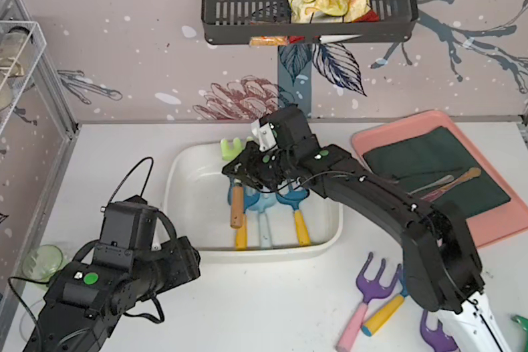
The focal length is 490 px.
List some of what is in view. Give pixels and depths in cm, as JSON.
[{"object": "dark green cloth", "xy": [412, 163], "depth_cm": 116.5}, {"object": "clear spice jar", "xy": [14, 50], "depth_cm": 86.5}]
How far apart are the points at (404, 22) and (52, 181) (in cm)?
88.7
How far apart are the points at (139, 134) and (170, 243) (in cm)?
56.1
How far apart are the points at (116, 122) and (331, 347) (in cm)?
77.9
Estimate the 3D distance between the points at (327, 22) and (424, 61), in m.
0.39
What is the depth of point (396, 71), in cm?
119.5
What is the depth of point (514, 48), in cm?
115.5
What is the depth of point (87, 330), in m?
0.50
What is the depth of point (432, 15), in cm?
108.8
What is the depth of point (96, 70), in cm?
117.8
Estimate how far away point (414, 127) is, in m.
1.21
